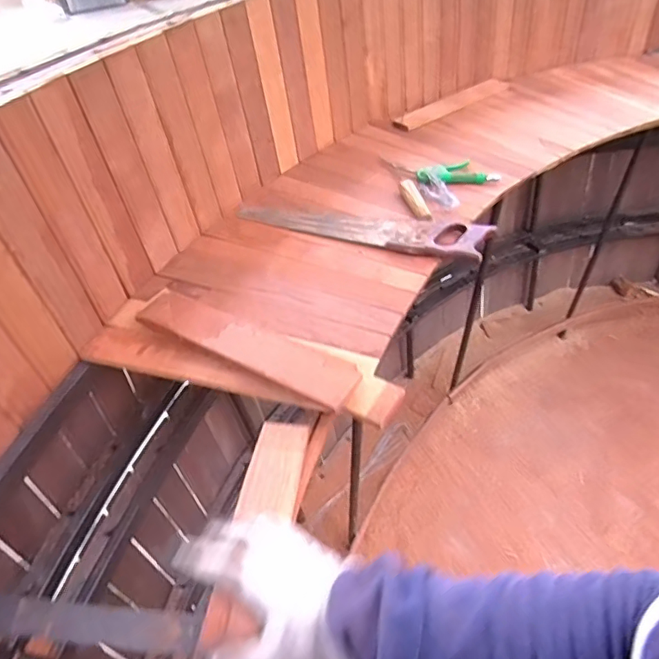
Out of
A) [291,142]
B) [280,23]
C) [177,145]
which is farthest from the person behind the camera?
[291,142]

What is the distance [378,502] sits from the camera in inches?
56.88

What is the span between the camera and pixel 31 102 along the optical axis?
641 mm

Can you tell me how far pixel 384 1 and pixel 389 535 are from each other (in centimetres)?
129.7

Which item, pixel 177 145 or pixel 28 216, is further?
pixel 177 145

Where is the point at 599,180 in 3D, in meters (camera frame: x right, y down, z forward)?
(0.941, -0.520, 1.821)

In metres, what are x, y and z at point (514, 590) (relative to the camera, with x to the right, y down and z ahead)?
(0.134, 0.189, 0.379)

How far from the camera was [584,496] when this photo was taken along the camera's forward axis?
1.461 m

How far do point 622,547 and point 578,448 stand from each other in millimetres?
301

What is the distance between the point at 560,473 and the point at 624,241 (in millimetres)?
954

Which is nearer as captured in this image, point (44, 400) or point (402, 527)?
point (44, 400)

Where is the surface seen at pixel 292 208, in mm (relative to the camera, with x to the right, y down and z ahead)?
(-72, -236, 1018)

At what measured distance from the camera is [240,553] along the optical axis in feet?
1.408

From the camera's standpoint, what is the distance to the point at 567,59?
1567mm

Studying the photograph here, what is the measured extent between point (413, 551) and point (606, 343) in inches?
40.90

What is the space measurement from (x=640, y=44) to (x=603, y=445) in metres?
1.287

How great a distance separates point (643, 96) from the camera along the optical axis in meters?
1.344

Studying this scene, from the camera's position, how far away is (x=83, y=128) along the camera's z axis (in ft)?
2.351

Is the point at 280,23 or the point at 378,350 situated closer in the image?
the point at 378,350

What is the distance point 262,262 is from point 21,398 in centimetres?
41.0

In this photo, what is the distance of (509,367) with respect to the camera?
1.751m

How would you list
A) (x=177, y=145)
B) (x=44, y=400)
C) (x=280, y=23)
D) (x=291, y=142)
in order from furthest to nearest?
1. (x=291, y=142)
2. (x=280, y=23)
3. (x=177, y=145)
4. (x=44, y=400)

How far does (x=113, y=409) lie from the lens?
2.968ft
